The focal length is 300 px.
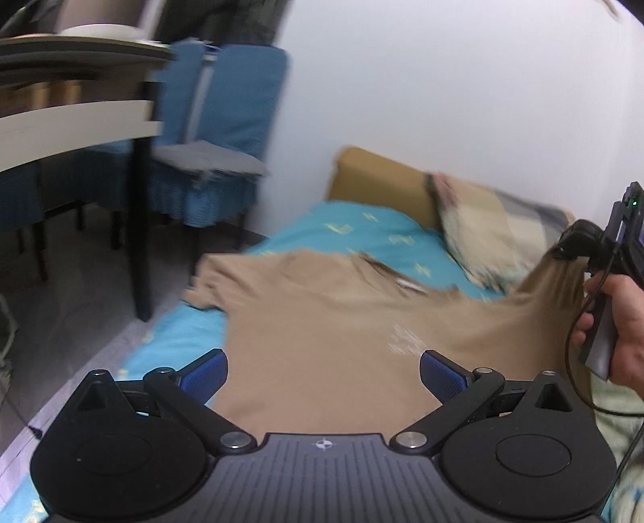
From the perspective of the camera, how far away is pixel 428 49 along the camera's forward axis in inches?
32.48

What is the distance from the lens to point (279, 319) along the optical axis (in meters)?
0.385

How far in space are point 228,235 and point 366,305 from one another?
3.516 ft

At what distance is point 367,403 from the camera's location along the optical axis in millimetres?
301

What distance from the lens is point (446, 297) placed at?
1.749ft

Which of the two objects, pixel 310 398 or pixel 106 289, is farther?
pixel 106 289

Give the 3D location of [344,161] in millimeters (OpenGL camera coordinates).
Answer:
(65, 409, -986)

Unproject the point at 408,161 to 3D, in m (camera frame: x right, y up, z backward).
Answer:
(0.308, 0.438, -1.029)

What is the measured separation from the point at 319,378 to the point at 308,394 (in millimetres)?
27

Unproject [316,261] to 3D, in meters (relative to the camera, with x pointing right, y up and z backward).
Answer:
(-0.014, 0.029, -0.494)

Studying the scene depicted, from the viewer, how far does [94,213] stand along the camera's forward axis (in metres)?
1.223

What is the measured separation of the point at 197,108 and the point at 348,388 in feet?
4.392

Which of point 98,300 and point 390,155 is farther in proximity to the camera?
point 390,155

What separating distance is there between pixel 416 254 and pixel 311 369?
498mm

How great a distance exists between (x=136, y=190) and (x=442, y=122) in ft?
3.314

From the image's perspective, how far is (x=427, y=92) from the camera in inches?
35.53

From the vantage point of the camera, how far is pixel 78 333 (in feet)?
2.177

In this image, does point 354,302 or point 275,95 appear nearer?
point 354,302

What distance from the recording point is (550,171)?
87.8cm

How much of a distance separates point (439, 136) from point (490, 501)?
3.768 ft

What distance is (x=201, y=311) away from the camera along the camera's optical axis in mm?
375

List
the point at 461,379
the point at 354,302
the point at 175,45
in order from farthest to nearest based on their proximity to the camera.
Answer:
the point at 175,45 > the point at 354,302 > the point at 461,379

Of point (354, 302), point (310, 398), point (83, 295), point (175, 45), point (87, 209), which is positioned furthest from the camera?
point (87, 209)
